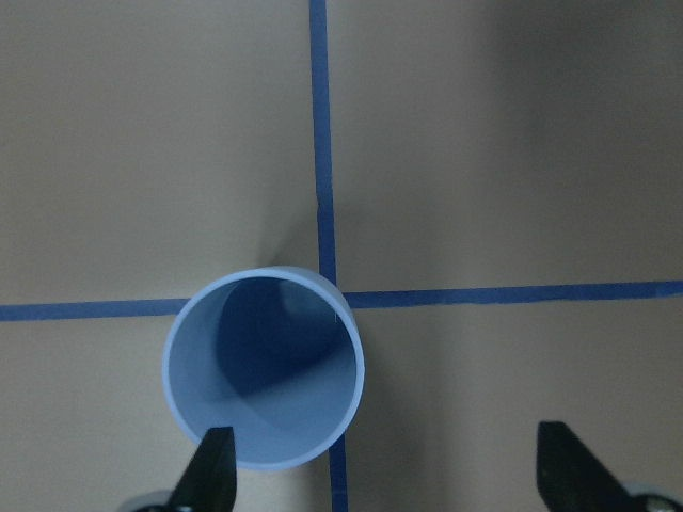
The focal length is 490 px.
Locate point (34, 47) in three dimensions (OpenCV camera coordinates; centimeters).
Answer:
(-18.3, -12.5, 29.1)

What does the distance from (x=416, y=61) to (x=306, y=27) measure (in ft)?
0.218

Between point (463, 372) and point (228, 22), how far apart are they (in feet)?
0.817

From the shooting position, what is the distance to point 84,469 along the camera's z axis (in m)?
0.311

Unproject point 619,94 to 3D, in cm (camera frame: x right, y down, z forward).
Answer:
(15.9, -9.5, 28.5)

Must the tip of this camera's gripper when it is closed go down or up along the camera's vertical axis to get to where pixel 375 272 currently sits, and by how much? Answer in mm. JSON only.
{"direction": "up", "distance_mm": 49}

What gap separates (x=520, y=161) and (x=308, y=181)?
0.407 ft

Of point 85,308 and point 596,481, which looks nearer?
point 596,481

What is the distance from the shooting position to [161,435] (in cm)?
30.8

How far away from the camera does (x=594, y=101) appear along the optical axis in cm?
28.6

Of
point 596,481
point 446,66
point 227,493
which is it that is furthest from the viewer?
point 446,66

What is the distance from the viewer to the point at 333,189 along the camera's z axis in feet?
0.962

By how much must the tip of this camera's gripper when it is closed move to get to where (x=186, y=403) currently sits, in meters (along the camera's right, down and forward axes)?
(-0.077, 0.002, 0.041)

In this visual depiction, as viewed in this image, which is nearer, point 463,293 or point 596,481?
point 596,481

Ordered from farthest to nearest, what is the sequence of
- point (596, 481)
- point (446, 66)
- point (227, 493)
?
point (446, 66) → point (227, 493) → point (596, 481)

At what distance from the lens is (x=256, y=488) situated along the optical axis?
308mm

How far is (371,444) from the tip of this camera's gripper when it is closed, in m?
0.155

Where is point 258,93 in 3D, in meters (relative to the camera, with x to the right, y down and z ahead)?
(-0.050, -0.097, 0.290)

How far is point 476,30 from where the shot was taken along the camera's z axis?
0.284m

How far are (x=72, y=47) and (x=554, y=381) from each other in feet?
1.146

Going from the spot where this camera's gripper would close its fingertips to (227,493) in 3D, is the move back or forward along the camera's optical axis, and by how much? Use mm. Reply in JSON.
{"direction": "back", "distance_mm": 23}

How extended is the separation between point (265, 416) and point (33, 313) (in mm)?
178

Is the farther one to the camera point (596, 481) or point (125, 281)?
point (125, 281)

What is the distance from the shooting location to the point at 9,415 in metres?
0.309

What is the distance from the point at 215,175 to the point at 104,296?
0.331ft

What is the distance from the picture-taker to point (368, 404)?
0.993 feet

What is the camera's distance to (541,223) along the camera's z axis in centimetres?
29.1
